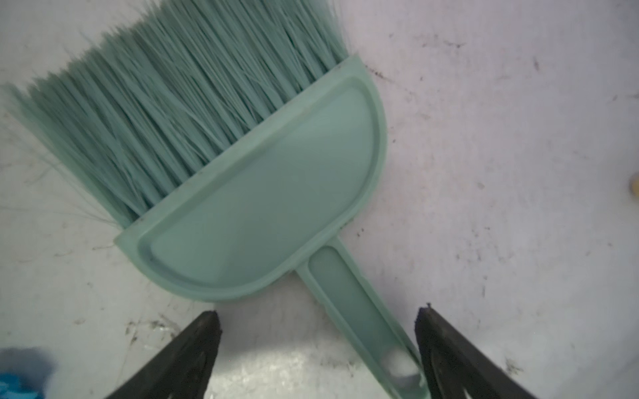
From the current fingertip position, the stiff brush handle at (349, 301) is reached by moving 1.6 centimetres right, 0.3 centimetres up and 0.7 centimetres forward.
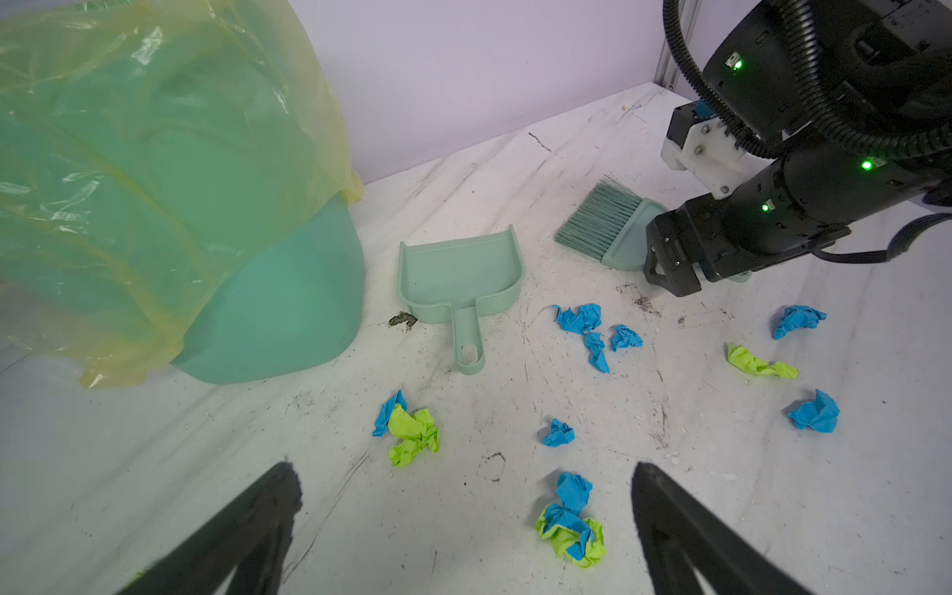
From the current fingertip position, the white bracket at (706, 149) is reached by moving 21.1 centimetres right, 6.1 centimetres up and 24.7 centimetres forward.
